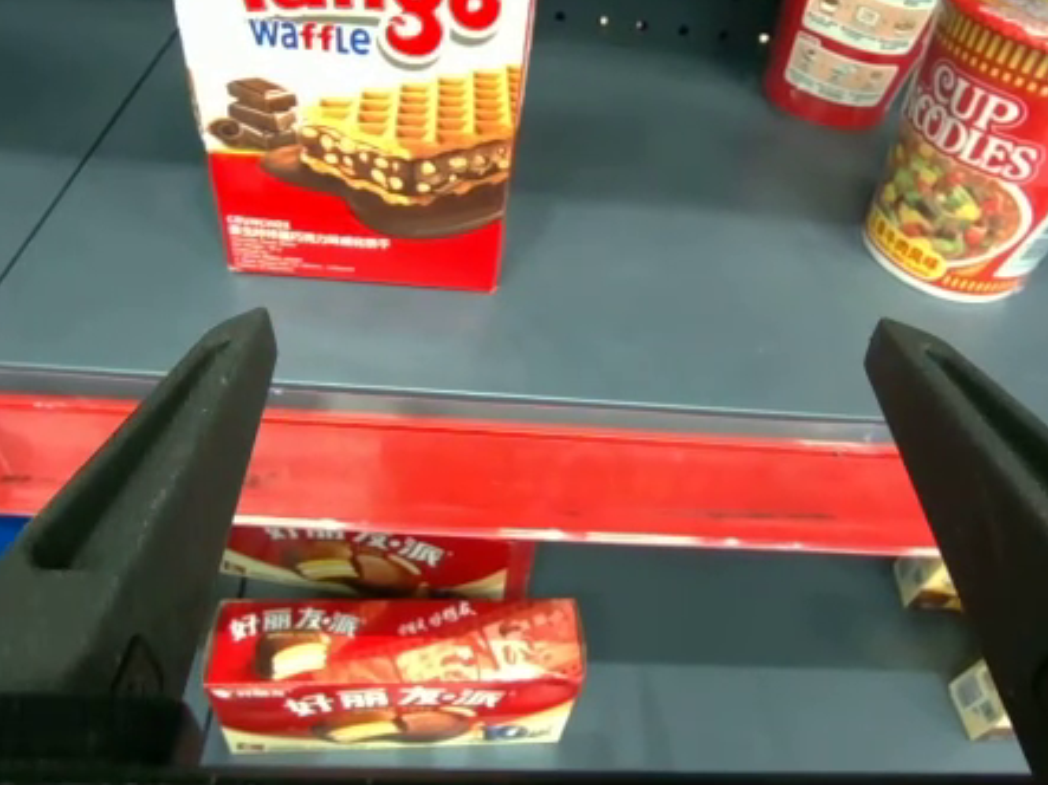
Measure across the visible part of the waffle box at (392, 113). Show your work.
Physical span ~ 10.3 cm
Edge pixels: (197, 113), (519, 113)
Span in pixels = 519 - 197 = 322 px
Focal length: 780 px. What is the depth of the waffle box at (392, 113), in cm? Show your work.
Depth = focal length * physical span / span in pixels = 780 * 10.3 / 322 = 25.0 cm
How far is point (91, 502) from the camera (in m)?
0.080
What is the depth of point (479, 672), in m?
0.536
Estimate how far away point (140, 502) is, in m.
0.081
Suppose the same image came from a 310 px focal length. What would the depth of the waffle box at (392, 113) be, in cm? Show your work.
Depth = focal length * physical span / span in pixels = 310 * 10.3 / 322 = 9.9 cm
